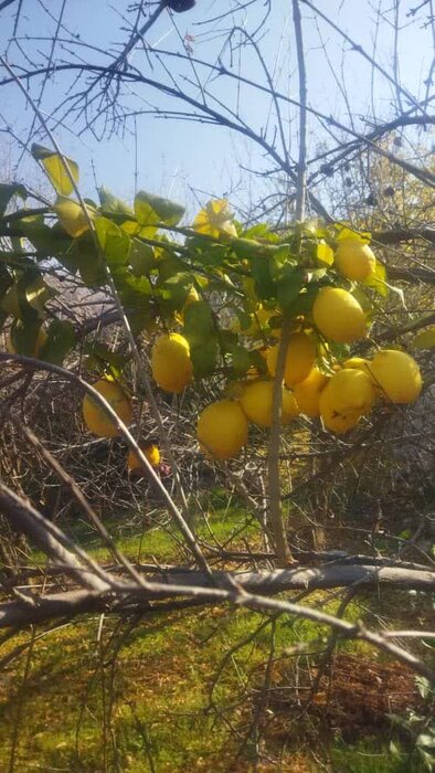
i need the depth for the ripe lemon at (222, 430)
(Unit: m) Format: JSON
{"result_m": 1.41}
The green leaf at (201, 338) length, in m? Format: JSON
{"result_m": 0.10}
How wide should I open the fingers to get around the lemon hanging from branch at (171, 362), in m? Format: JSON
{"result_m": 0.05}
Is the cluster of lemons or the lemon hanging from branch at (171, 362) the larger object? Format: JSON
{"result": "cluster of lemons"}
